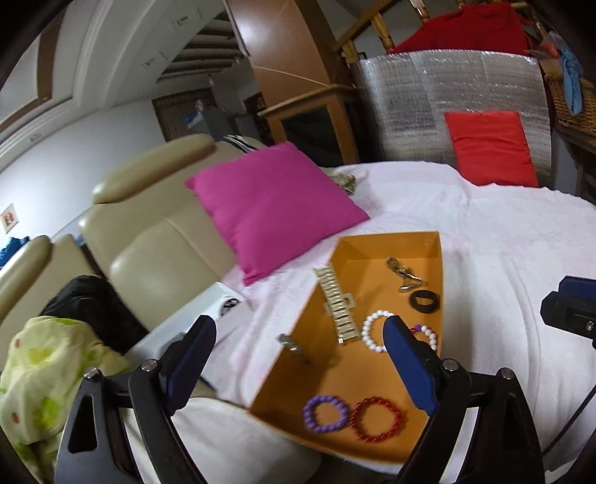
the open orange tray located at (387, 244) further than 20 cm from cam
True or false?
True

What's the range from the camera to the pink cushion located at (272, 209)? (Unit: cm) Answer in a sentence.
The pink cushion located at (272, 209) sits about 54.2 cm away.

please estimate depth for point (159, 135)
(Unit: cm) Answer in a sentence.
The camera is 329.3 cm from point (159, 135).

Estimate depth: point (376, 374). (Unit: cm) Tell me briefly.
Around 26.0 cm.

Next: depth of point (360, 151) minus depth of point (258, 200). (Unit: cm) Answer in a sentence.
It's 45.5 cm farther away.

